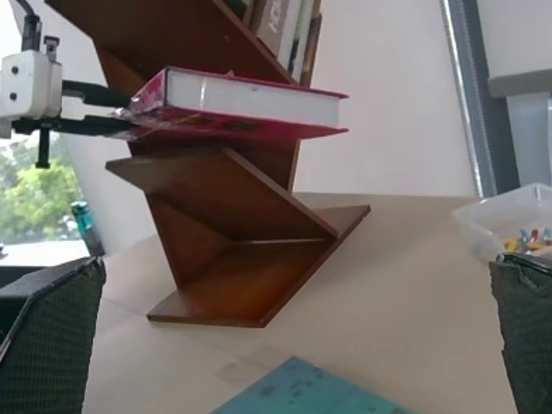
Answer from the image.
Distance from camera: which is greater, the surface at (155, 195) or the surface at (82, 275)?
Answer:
The surface at (155, 195)
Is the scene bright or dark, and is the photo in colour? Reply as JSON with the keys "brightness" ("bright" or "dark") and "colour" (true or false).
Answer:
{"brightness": "bright", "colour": true}
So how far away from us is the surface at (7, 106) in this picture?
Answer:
~43.0 cm
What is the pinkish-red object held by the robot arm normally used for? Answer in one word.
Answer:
Reading
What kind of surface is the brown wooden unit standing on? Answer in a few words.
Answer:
A flat beige tabletop
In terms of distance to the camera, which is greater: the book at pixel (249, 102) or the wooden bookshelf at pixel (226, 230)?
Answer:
The wooden bookshelf
